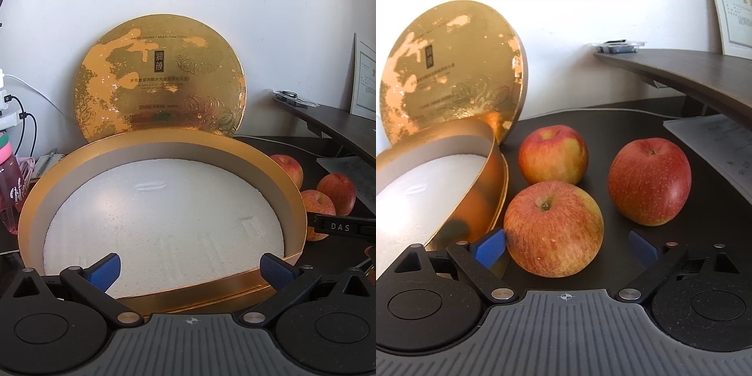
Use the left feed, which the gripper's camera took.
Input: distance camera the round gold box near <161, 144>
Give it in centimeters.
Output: The depth is 41.3 cm.
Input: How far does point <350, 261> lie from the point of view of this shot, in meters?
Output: That's 0.251 m.
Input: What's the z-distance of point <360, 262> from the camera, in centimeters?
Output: That's 24.8 cm.
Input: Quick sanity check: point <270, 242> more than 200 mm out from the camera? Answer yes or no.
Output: Yes
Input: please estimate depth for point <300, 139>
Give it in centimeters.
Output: Depth: 62.2 cm.
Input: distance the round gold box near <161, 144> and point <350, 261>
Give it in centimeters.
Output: Around 39.8 cm, point to point.
